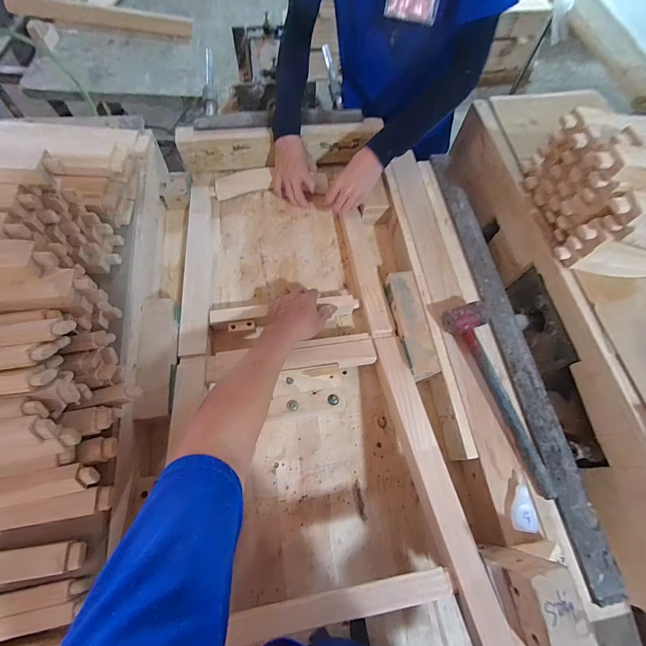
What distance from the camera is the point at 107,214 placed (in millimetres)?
555

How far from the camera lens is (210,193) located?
30.61 inches

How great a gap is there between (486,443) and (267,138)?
0.787 m

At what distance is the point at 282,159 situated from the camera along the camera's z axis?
0.749 metres

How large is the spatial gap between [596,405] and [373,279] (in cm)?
43.8

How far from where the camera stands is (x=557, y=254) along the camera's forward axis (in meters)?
0.597

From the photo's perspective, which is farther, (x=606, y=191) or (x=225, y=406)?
(x=606, y=191)

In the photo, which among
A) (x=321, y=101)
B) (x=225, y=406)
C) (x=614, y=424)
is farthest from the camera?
(x=321, y=101)

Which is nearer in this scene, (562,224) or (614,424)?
(614,424)

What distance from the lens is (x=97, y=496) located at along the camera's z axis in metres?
0.397

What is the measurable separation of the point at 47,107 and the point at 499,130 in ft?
7.429

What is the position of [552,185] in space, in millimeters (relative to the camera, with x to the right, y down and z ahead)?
(422, -252, 608)

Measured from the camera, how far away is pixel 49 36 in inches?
47.16

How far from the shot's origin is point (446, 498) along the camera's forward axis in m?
0.449

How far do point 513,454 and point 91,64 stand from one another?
1749 millimetres

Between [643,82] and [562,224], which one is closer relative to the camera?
[562,224]

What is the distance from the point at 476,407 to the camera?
0.550 metres

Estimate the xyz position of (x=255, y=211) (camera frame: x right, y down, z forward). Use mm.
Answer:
(-163, -271, 801)

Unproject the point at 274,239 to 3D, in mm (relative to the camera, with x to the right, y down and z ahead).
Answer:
(-114, -194, 767)

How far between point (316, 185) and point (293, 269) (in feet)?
0.725

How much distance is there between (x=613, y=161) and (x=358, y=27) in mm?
614

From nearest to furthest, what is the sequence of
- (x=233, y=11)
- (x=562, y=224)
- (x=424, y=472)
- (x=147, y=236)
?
1. (x=424, y=472)
2. (x=562, y=224)
3. (x=147, y=236)
4. (x=233, y=11)

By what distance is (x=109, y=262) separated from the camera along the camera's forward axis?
21.78 inches
